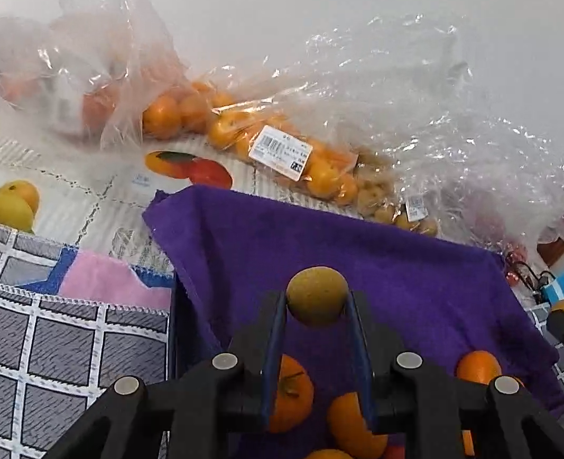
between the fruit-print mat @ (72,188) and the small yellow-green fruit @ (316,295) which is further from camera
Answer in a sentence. Between the fruit-print mat @ (72,188) and the small yellow-green fruit @ (316,295), the greater distance from the camera belongs to the fruit-print mat.
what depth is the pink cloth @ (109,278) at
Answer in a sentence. From where the picture was taken, the pink cloth @ (109,278) is about 17.8 cm away.
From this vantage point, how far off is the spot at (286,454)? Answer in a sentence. The camera is separated from the spot at (286,454) by 14.1 cm.
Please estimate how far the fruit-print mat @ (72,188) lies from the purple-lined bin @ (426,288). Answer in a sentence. distance from the fruit-print mat @ (72,188) to the purple-lined bin @ (426,288) is roughly 31.8 cm
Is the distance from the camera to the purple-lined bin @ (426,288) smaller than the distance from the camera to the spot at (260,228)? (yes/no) no
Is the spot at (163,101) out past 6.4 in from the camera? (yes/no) yes
